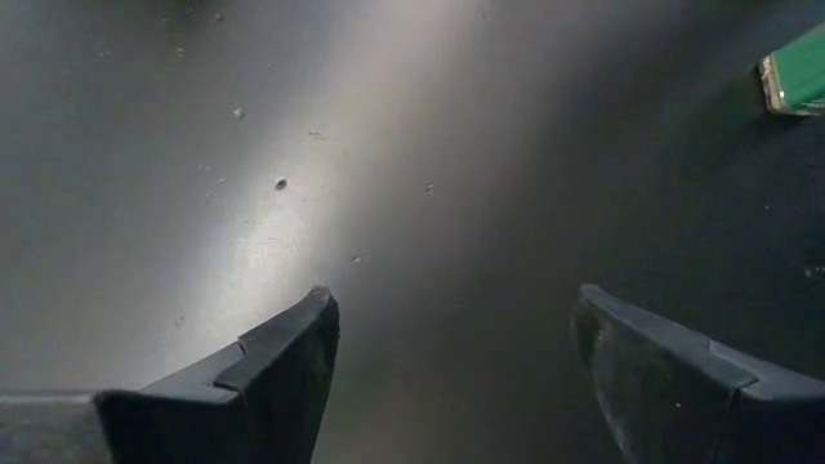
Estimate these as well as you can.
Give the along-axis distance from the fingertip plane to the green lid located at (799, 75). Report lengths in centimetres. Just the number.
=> 19.0
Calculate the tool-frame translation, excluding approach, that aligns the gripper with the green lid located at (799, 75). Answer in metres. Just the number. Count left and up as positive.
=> [-0.236, 0.062]
